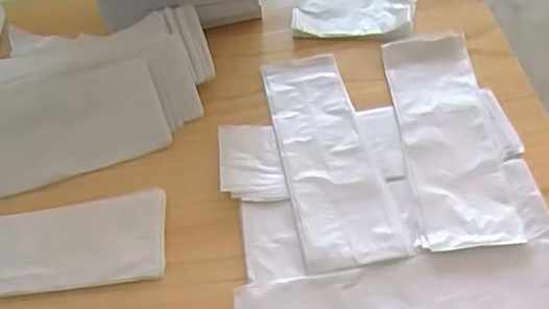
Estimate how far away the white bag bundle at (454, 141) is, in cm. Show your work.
Edges: (429, 34), (476, 247)
Physical size: about 20.3 cm
Size in the image = sqrt((476 - 429)^2 + (247 - 34)^2) = 218 px
Focal length: about 590 px
Depth = focal length * physical size / size in the image = 590 * 20.3 / 218 = 54.9 cm
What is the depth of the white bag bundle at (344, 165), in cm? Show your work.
Edges: (314, 56), (362, 264)
Physical size: about 19.9 cm
Size in the image = sqrt((362 - 314)^2 + (264 - 56)^2) = 213 px
Depth = focal length * physical size / size in the image = 590 * 19.9 / 213 = 55.1 cm
